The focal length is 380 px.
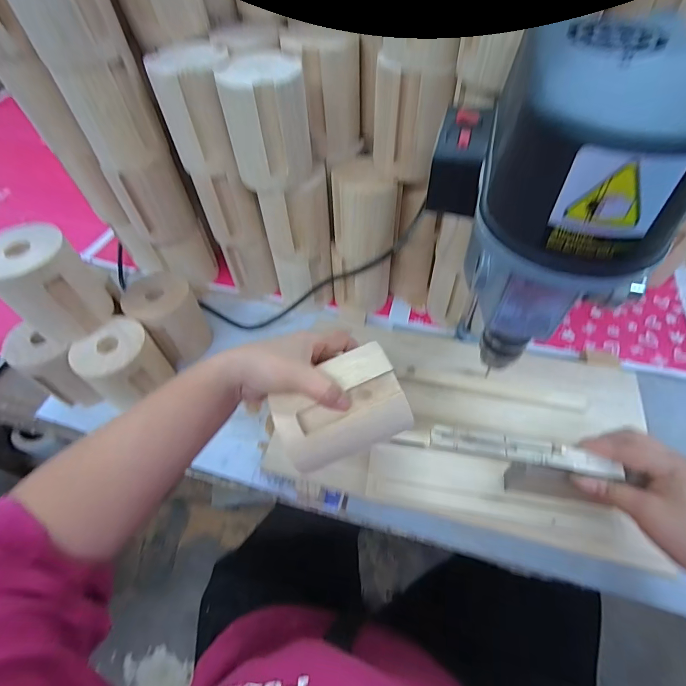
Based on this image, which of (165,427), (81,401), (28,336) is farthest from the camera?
(81,401)

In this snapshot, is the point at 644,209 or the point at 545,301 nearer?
the point at 644,209

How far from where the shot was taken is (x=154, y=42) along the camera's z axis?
15.03 inches

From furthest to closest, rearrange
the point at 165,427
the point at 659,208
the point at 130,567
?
the point at 130,567, the point at 165,427, the point at 659,208

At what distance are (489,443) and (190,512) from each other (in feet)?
3.20

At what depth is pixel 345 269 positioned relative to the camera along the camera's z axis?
49.0 cm

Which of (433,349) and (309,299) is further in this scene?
(309,299)

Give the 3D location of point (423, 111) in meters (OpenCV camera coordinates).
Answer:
(0.074, -0.213, 0.349)

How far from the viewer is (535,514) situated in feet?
1.18

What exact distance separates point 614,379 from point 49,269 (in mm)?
605

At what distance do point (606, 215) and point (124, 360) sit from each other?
427 mm

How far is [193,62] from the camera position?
1.171 feet

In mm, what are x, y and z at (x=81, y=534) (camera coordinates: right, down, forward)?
(-163, 120, 237)

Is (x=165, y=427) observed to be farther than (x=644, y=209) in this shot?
Yes

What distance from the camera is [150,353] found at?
430mm

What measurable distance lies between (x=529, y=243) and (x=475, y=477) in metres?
0.27

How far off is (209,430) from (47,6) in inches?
15.13

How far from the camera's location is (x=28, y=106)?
16.73 inches

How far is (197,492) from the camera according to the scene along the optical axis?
1.05 m

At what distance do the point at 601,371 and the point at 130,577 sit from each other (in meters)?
1.14

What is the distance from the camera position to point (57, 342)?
41.2 centimetres

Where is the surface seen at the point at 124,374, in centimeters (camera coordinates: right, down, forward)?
(-23.3, 3.4, 40.6)

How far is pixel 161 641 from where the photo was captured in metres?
0.89
